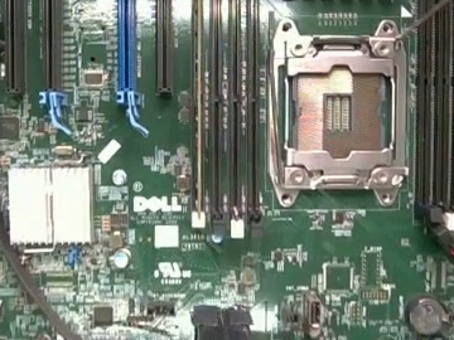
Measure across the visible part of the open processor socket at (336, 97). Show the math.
Physical size ≈ 8.4 cm
Endpoints: (336, 36), (338, 188)
Apparent size = √((338 - 336)² + (188 - 36)²) = 152 px
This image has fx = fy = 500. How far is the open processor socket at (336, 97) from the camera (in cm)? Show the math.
Depth = focal length × physical size / apparent size = 500 × 8.4 / 152 = 27.6 cm
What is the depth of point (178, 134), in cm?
27.7
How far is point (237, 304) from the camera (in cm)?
28.1
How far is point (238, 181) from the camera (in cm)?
27.6
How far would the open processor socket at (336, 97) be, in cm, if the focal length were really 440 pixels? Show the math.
Depth = focal length × physical size / apparent size = 440 × 8.4 / 152 = 24.3 cm
